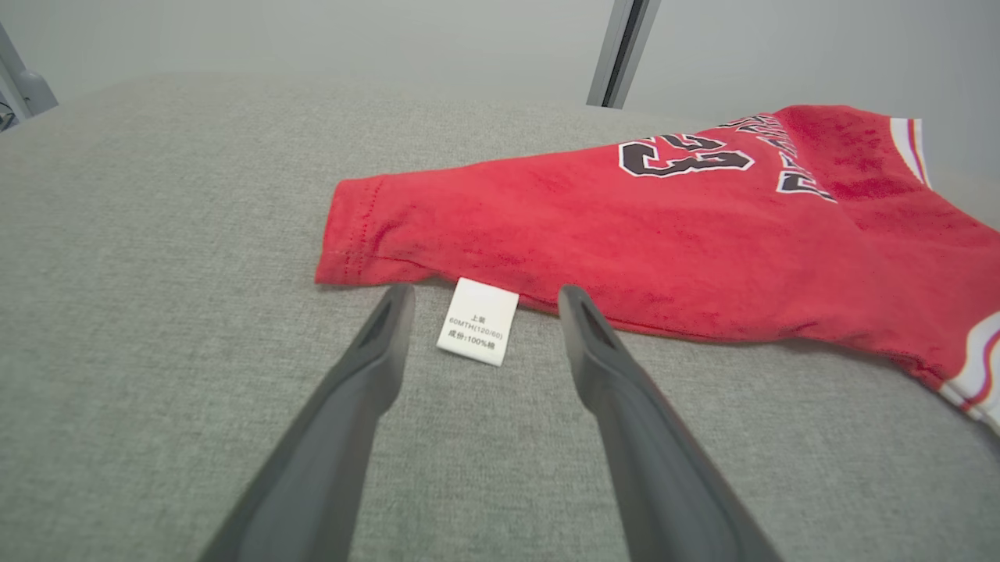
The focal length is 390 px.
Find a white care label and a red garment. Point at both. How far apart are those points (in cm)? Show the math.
White care label: at (484, 305), depth ≈ 15.9 cm
Red garment: at (762, 229), depth ≈ 18.9 cm
Offset across the image ≈ 14.1 cm
Depth offset = 18.9 − 15.9 = 3.0 cm
Total distance = √(offset across the image² + depth offset²) = √(14.1² + 3.0²) = 14.4 cm
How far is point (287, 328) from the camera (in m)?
0.15
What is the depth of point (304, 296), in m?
0.16
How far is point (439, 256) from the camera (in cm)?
16.4
